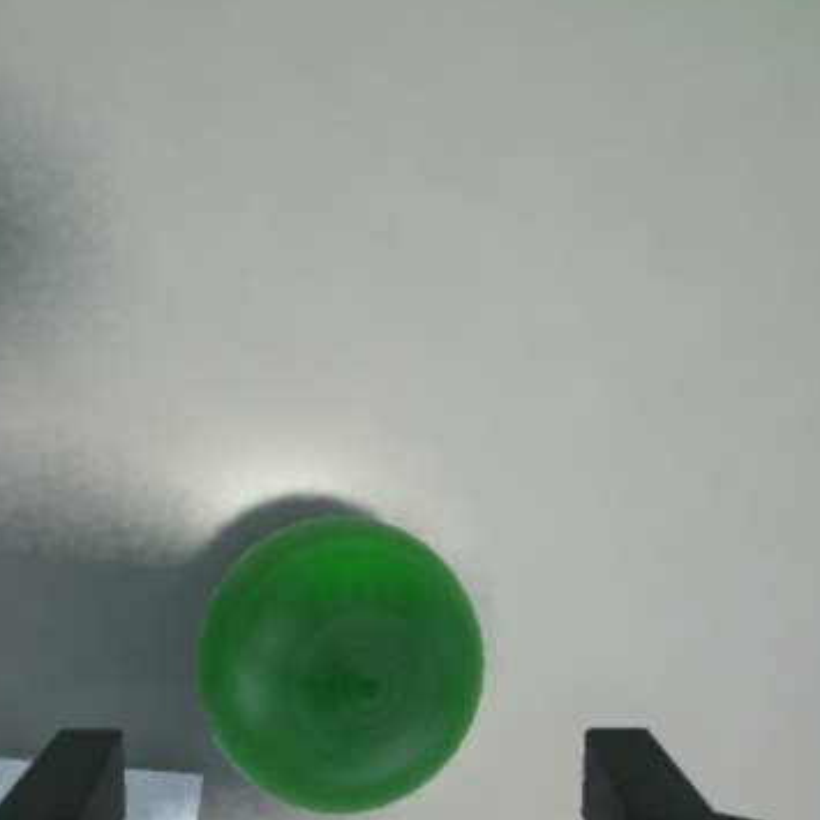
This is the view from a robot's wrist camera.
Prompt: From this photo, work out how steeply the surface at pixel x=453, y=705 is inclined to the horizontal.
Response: about 40 deg

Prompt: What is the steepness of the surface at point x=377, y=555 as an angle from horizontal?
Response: about 52 deg

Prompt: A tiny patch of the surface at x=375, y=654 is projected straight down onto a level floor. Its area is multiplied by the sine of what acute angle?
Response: about 80 deg

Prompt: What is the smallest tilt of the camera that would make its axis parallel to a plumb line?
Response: about 15 deg

